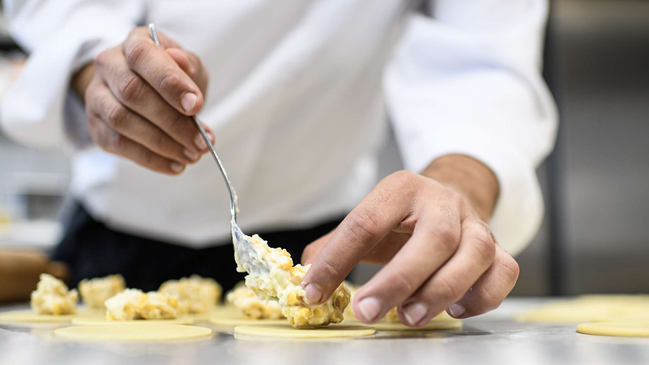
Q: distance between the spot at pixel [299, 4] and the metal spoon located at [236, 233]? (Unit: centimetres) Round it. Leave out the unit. 33
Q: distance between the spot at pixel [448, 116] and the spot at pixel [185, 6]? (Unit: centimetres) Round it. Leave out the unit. 25
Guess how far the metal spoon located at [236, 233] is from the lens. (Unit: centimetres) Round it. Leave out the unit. 55
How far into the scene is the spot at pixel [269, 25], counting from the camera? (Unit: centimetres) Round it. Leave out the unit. 82
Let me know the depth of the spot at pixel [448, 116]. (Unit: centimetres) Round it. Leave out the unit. 74
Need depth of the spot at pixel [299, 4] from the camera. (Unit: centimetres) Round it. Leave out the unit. 82
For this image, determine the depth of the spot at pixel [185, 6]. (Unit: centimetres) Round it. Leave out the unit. 80
